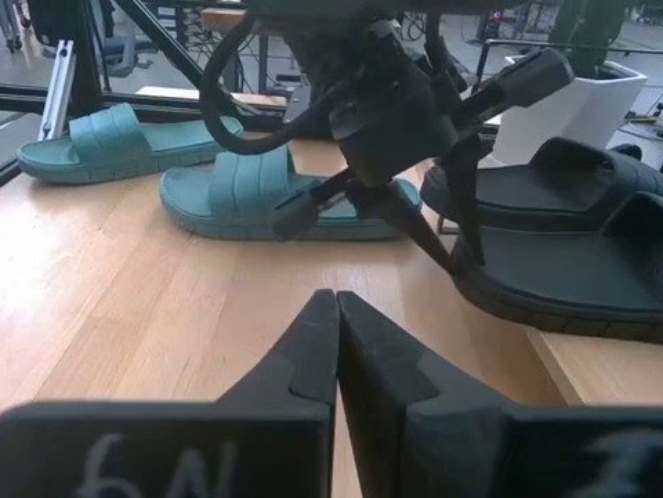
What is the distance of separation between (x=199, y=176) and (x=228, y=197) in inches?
3.19

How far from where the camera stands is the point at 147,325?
0.315 meters

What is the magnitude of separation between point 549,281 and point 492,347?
0.067 metres

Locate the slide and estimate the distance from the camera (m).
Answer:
(600, 289), 0.299 m

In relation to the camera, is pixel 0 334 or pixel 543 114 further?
pixel 543 114

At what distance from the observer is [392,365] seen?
0.234ft

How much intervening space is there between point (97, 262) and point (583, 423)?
39.6 cm

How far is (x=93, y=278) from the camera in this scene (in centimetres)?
34.9

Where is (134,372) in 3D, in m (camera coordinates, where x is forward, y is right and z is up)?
(0.281, -0.127, -0.080)

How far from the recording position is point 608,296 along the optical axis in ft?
0.968

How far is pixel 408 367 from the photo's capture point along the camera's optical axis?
7.1 cm

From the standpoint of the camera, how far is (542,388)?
0.311 m

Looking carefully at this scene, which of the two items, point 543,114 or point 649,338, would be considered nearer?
point 649,338

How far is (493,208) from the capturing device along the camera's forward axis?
363 millimetres

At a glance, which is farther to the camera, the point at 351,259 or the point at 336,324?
the point at 351,259

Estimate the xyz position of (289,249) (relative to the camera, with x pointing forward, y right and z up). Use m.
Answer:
(0.412, -0.039, -0.001)

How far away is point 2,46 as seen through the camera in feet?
10.752

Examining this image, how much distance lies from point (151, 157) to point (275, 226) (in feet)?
0.922
